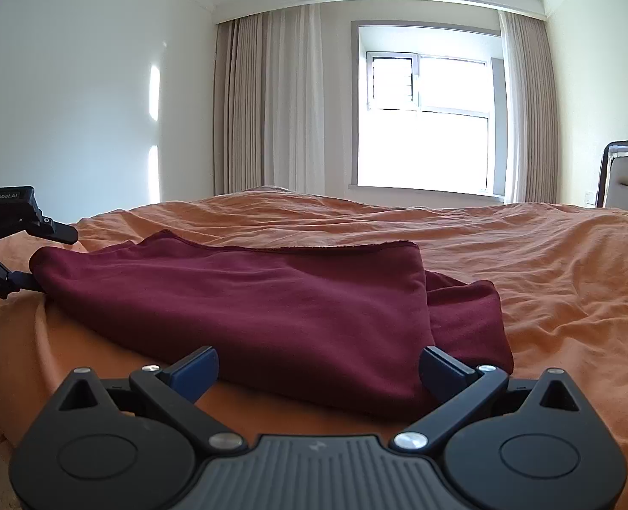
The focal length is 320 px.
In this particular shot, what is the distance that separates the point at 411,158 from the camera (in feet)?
10.376

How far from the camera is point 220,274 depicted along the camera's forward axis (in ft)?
1.020

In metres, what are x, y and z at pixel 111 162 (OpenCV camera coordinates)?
(-1.373, -0.650, 1.762)

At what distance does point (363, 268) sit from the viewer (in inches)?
13.46

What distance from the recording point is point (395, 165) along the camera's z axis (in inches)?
126.55

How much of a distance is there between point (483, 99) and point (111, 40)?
3525mm

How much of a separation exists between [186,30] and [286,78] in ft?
3.590

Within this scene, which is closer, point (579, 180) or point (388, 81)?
point (579, 180)

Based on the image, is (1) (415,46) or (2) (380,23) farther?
(1) (415,46)

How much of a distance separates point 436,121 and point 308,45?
1554 mm

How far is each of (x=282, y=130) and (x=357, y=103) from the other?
0.734 meters

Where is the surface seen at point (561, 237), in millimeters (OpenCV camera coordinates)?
(452, -41, 447)

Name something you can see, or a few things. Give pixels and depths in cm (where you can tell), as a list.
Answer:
- maroon garment (248, 306)
- padded headboard (626, 170)
- bright window (431, 119)
- bed stand beige curtains (273, 102): 272.0 cm
- orange bedspread (550, 285): 31.8 cm

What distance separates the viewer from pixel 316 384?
15.9 centimetres

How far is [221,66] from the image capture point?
8.885 feet

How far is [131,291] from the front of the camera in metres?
0.238

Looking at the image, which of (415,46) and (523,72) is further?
(415,46)

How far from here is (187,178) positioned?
2605mm
